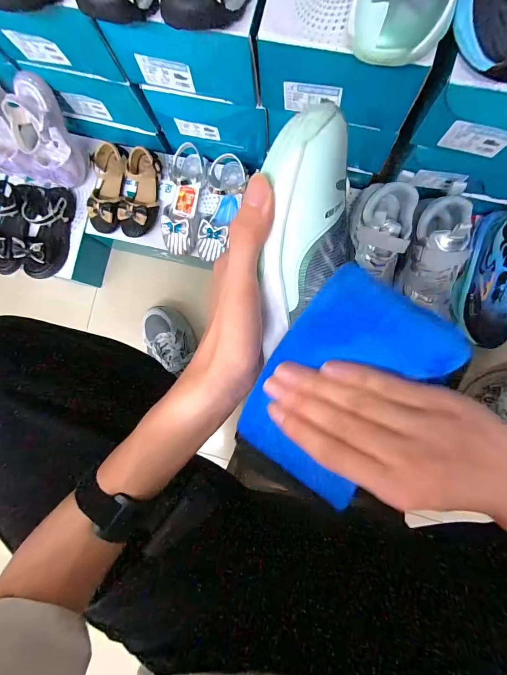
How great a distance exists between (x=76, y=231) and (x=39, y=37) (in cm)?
33.8

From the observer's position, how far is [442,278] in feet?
1.77

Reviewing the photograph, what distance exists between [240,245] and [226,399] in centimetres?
10.8

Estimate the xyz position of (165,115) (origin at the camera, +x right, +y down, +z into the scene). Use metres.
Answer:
(-0.160, -0.403, 0.574)

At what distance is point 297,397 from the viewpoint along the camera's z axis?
206mm

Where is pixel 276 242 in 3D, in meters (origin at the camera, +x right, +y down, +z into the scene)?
(0.015, -0.059, 0.197)

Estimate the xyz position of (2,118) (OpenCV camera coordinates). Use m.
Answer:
(-0.468, -0.408, 0.590)

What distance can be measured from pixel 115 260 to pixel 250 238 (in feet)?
2.31

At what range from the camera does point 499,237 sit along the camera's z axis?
54.3cm

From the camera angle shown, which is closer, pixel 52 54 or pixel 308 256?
pixel 308 256

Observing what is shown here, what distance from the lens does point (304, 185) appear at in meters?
0.18

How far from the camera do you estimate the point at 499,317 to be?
1.795 feet

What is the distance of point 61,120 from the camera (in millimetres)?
598

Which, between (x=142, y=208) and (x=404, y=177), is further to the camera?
(x=142, y=208)

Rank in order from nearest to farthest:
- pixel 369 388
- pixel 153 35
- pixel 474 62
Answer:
pixel 369 388, pixel 474 62, pixel 153 35

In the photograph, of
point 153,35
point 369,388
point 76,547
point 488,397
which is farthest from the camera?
point 488,397

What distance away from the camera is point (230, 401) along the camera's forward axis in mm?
235

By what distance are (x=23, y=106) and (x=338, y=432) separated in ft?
2.41

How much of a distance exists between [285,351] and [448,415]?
0.336 ft

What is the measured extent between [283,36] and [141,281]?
561 millimetres

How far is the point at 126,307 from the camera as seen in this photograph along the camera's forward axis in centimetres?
80.8

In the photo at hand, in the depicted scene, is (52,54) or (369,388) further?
(52,54)

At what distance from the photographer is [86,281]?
2.550 feet
